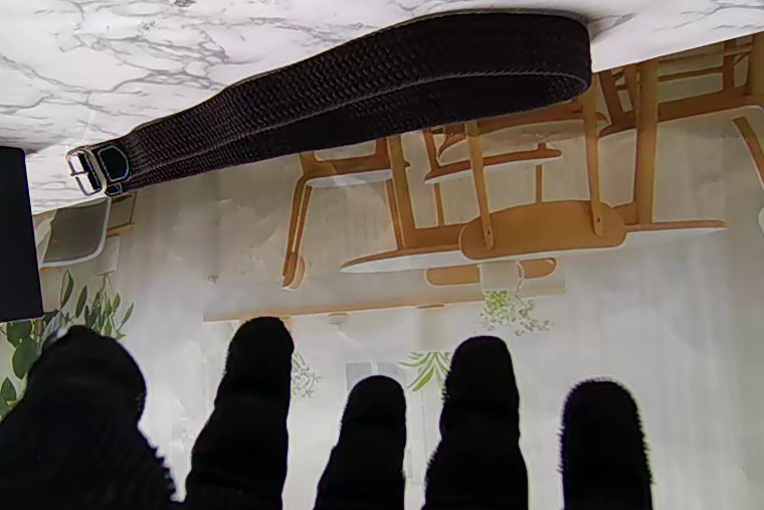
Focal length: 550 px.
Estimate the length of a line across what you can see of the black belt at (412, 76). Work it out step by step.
True span ≈ 37.1 cm
Endpoints: (106, 140), (588, 40)
Apparent span = √((588 − 106)² + (140 − 40)²) = 492 px
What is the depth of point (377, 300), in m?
0.699
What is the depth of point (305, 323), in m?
0.738
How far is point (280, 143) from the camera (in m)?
0.415
